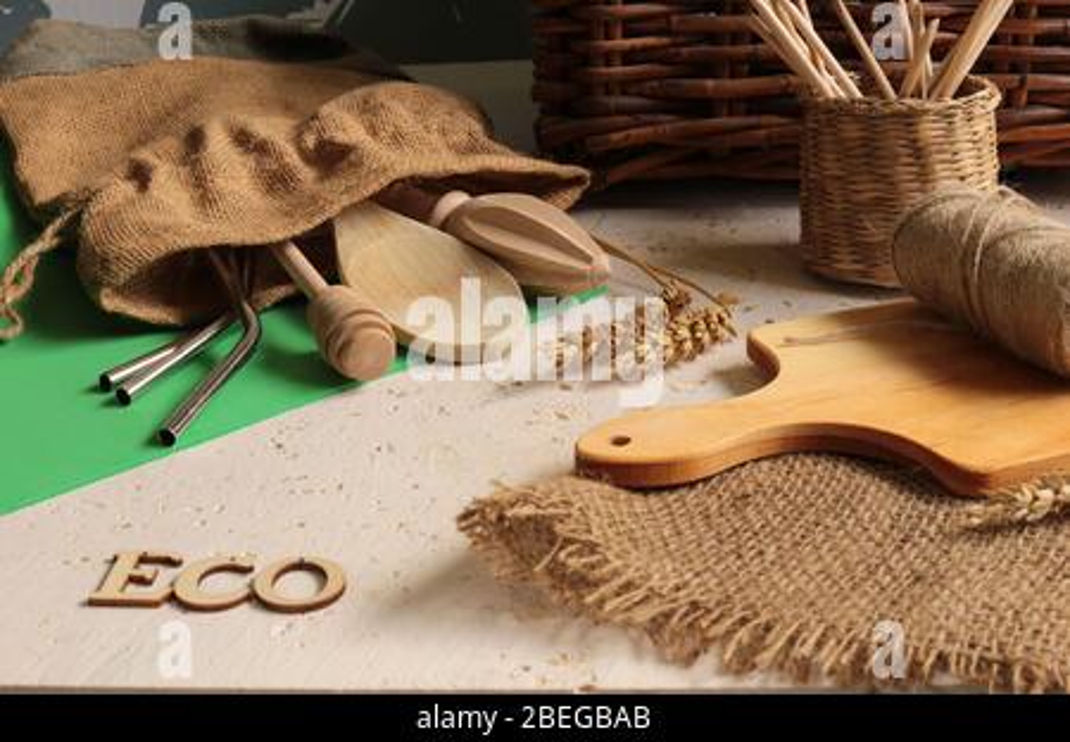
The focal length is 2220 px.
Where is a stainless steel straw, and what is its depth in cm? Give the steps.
Location: (224, 365)
Opposite edges: (174, 443), (246, 265)
Span in the image = √((246 - 174)² + (443 - 265)²) = 192 px
True span ≈ 9.5 cm
Distance from the camera = focal length · true span / span in the image = 2220 · 9.5 / 192 = 109.8 cm
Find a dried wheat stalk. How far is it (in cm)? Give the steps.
Location: (647, 341)
Opposite edges: (555, 360), (735, 300)
Span in the image = √((735 - 555)² + (360 - 300)²) = 190 px
True span ≈ 9.9 cm
Distance from the camera = focal length · true span / span in the image = 2220 · 9.9 / 190 = 115.7 cm
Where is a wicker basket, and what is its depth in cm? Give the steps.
Location: (885, 172)
Opposite edges: (800, 241), (992, 84)
Span in the image = √((992 - 800)² + (241 - 84)²) = 248 px
True span ≈ 13.4 cm
Distance from the camera = focal length · true span / span in the image = 2220 · 13.4 / 248 = 120.0 cm
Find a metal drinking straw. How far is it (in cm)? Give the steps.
Location: (189, 348)
Opposite edges: (129, 403), (250, 265)
Span in the image = √((250 - 129)² + (403 - 265)²) = 184 px
True span ≈ 9.4 cm
Distance from the camera = focal length · true span / span in the image = 2220 · 9.4 / 184 = 113.4 cm
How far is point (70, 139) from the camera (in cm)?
137.2
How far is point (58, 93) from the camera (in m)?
1.419
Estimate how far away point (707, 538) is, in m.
0.963
